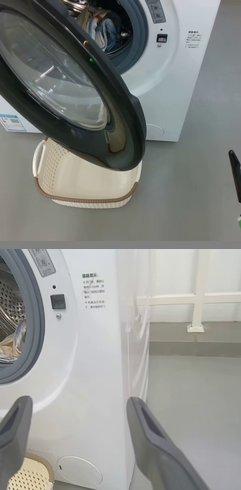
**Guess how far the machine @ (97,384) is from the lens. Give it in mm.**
405

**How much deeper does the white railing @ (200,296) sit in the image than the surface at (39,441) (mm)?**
719

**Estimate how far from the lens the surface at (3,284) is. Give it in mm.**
751

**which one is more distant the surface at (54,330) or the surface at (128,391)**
surface at (128,391)

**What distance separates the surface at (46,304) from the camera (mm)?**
372

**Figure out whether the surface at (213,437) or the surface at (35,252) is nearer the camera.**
surface at (35,252)

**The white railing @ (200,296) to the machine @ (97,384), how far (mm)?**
990

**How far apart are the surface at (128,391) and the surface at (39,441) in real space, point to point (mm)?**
240

